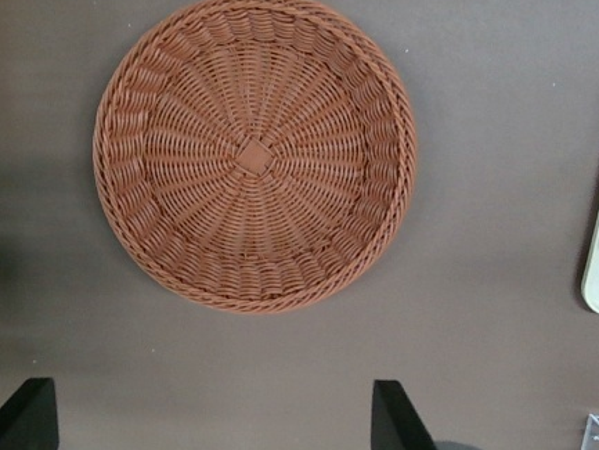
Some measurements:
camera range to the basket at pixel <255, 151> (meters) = 0.520
